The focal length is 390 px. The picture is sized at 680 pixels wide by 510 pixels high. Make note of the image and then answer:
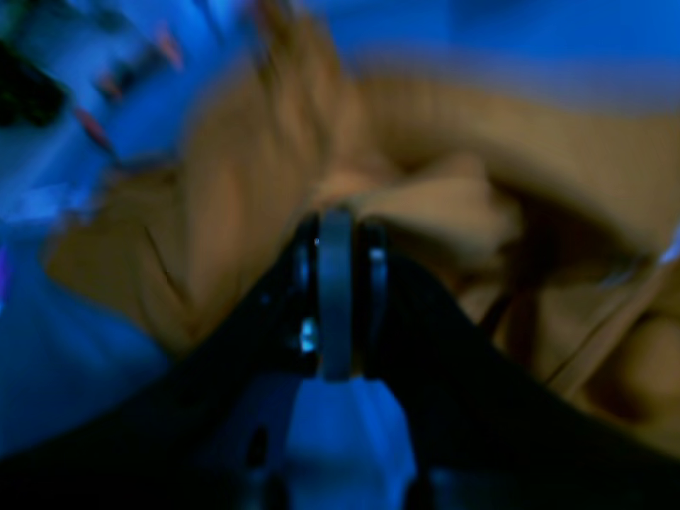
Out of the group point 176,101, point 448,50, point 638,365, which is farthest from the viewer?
point 176,101

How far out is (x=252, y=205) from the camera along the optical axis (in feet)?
1.02

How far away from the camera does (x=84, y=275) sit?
385 millimetres

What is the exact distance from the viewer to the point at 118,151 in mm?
472

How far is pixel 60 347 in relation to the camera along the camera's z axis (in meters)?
0.37

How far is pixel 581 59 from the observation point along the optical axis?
244mm

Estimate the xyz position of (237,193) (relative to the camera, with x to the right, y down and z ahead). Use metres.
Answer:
(-0.082, -0.050, 0.315)

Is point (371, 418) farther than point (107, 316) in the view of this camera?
No

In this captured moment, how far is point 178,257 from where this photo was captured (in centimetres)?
32.7

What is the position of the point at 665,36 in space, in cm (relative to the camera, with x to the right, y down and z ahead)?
(19.5, -13.1, 22.5)

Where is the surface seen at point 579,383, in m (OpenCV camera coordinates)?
(0.104, 0.056, 0.165)

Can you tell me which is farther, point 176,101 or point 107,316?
point 176,101

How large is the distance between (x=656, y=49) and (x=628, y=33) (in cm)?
2.1

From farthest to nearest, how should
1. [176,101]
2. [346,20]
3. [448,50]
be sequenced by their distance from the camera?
[176,101]
[346,20]
[448,50]

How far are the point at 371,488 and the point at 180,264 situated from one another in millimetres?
220

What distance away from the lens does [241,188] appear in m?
0.32

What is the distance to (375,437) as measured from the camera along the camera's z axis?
0.21 meters

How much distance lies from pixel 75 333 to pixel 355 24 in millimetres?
386

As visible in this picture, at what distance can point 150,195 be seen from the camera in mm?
389

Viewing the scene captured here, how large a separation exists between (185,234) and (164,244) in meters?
0.04

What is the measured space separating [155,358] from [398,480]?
8.24 inches

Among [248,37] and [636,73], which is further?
[248,37]

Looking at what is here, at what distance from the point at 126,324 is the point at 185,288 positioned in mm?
76
